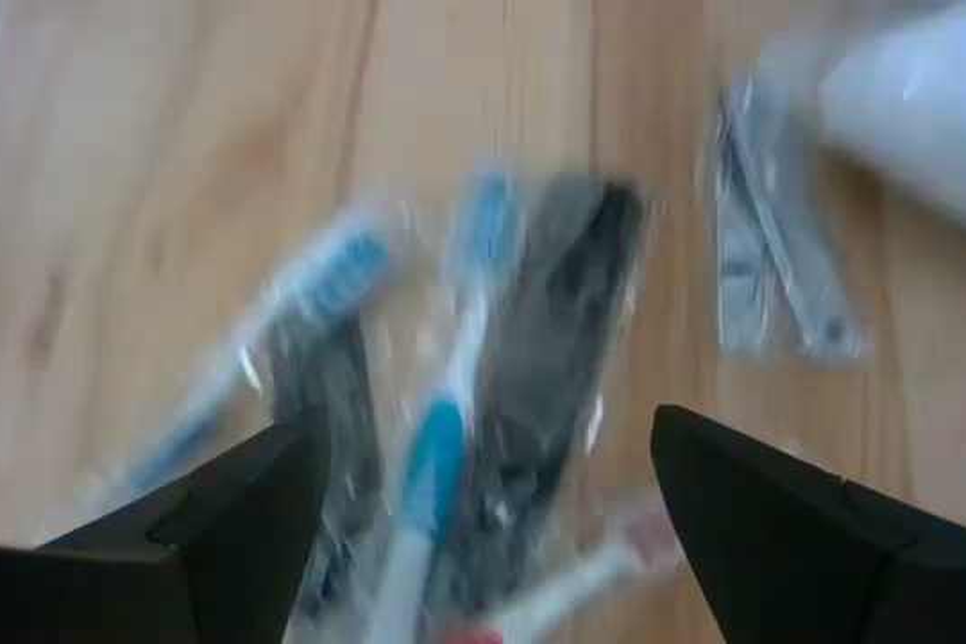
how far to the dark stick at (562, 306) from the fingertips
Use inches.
2.4 inches

